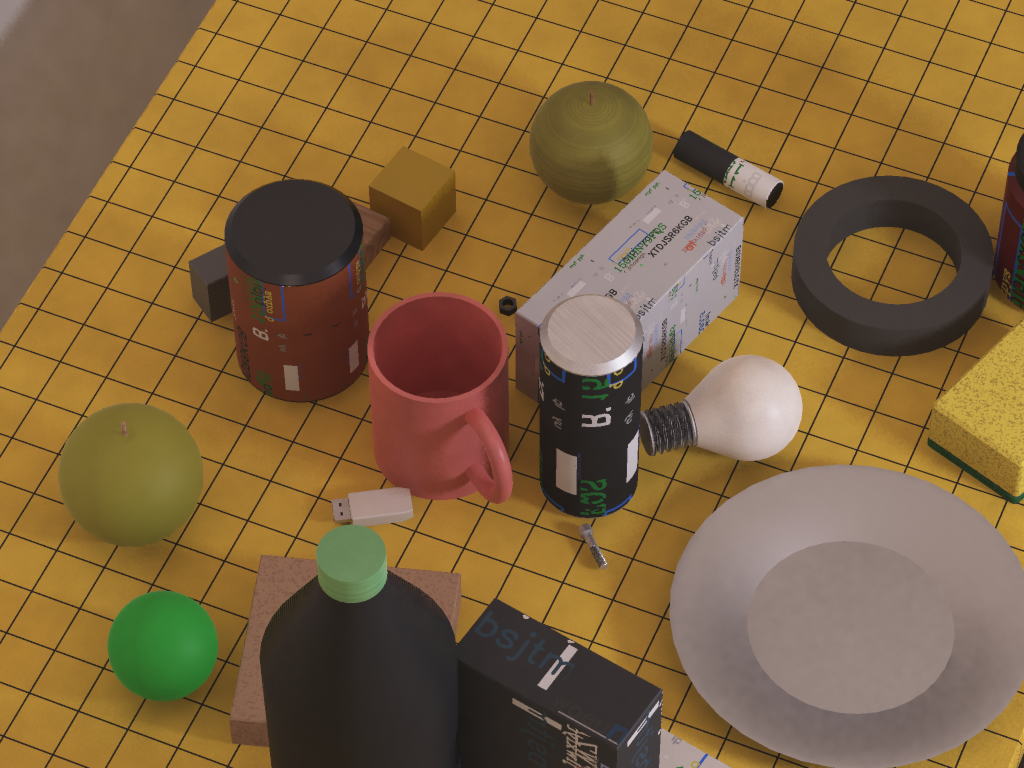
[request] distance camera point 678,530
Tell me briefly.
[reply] Estimated at 1.94m.
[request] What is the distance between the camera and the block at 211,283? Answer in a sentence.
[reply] The depth is 2.00m.
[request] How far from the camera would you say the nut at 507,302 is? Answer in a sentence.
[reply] I'd say 2.03m.
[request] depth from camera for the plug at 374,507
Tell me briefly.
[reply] About 1.94m from the camera.
